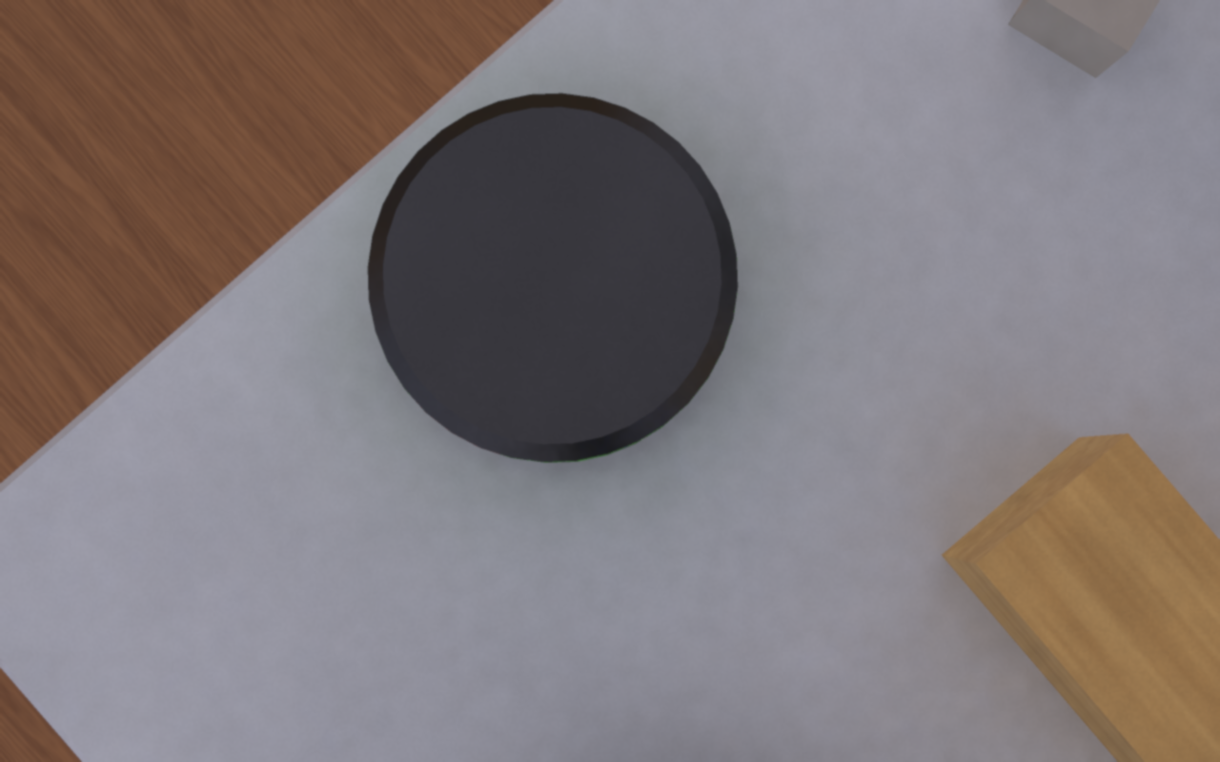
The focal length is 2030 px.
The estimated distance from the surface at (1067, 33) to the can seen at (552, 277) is 14 centimetres.
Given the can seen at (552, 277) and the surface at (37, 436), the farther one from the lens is the surface at (37, 436).
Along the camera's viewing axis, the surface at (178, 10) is 131 centimetres out.
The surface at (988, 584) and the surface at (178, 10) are 97 centimetres apart.
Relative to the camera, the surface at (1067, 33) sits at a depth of 48 centimetres.
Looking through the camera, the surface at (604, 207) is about 46 centimetres away.
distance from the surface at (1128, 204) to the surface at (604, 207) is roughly 13 centimetres
